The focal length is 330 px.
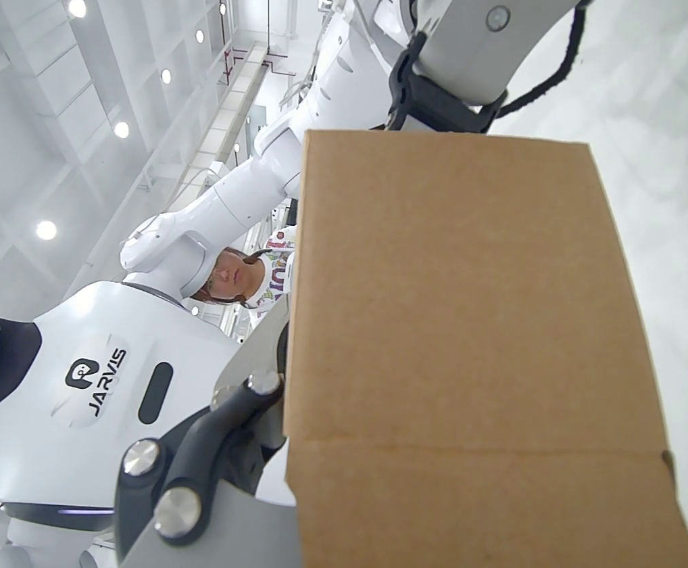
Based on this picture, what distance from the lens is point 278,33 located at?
605.5 cm

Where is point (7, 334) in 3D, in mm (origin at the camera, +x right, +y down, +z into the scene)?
(-421, 63, 341)

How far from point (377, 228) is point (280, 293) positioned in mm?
878

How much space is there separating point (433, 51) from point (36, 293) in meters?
5.356

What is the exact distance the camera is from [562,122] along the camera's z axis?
33.0 centimetres

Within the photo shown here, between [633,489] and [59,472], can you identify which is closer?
[633,489]

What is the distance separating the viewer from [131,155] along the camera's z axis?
4.790m

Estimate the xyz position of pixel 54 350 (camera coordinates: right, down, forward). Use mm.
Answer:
(-328, 75, 320)

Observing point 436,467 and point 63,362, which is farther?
point 63,362

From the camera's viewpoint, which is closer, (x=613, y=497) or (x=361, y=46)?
(x=613, y=497)

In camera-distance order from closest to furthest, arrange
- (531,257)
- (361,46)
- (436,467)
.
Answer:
(436,467) < (531,257) < (361,46)

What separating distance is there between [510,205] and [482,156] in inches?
0.67

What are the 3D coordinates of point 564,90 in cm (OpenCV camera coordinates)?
(22.3, -19.5, 32.8)

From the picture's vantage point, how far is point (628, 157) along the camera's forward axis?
252 mm

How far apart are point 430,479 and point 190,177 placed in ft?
22.101

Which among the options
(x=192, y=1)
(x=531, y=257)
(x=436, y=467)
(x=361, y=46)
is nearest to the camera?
(x=436, y=467)

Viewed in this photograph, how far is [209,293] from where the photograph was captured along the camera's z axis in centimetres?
85.4

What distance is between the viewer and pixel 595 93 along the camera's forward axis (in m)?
0.289

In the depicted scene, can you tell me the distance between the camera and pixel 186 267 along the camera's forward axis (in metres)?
0.497

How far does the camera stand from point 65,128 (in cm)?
370.0

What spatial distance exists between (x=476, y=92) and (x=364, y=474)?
148mm

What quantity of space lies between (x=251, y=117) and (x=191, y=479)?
7.140 metres

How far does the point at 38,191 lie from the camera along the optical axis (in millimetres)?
3582
